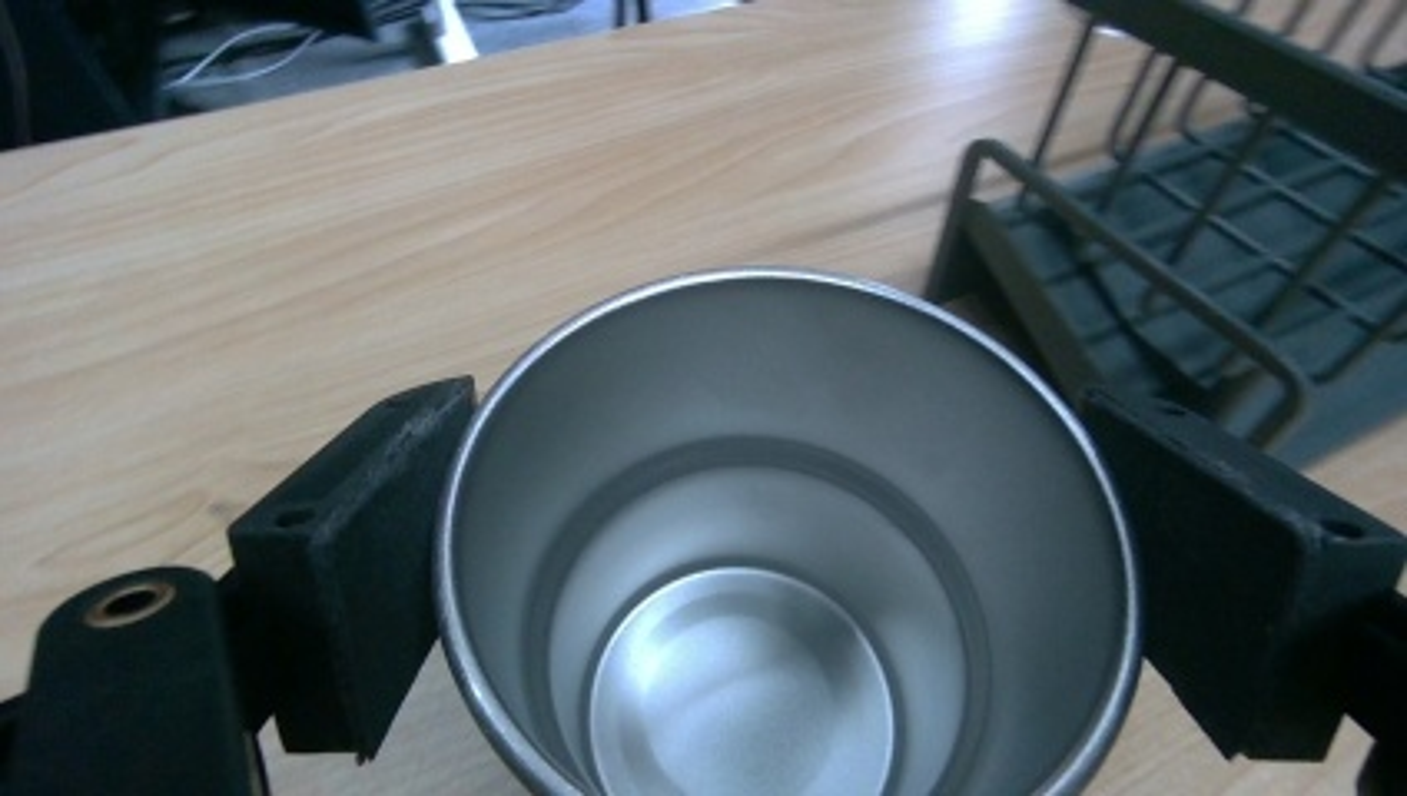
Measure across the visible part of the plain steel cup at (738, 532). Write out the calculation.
Physical span: about 7.1 cm
Opposite edges: (443, 532), (1123, 532)
Span in pixels = 1123 - 443 = 680 px
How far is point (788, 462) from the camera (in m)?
0.111
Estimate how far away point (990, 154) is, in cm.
17.1
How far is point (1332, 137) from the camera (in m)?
0.110
